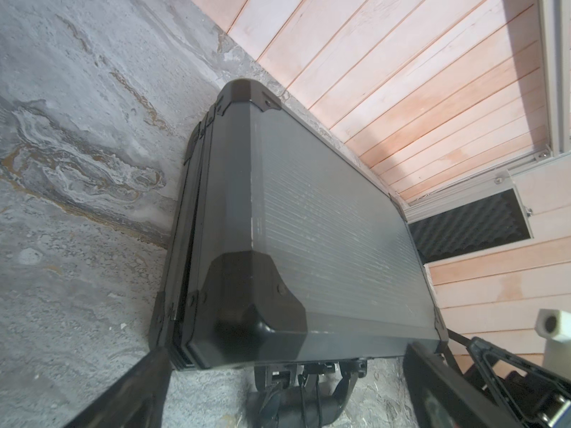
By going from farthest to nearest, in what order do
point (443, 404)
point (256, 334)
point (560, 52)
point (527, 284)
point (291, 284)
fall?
point (527, 284) > point (560, 52) > point (291, 284) > point (256, 334) > point (443, 404)

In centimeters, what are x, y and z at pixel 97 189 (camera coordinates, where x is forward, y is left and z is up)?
(19.3, 15.0, 1.8)

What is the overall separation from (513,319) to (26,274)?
0.91 metres

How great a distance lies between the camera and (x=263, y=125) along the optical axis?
19.7 centimetres

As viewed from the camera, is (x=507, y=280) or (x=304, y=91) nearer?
(x=304, y=91)

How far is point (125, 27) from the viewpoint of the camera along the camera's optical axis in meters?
0.27

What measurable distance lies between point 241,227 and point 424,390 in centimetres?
10.7

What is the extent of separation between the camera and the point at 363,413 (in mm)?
312

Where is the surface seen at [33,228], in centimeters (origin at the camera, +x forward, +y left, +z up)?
(16.0, 16.7, -0.9)

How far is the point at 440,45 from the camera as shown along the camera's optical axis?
0.43 metres

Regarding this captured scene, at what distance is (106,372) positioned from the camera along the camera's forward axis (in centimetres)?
15.9

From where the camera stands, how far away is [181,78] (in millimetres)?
294

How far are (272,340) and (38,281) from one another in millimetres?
156

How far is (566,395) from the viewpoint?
0.660 ft

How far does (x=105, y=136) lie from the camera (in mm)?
211

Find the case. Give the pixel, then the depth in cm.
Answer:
(321, 241), 19.0 cm

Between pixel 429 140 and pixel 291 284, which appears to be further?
pixel 429 140

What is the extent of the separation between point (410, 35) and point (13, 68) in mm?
515
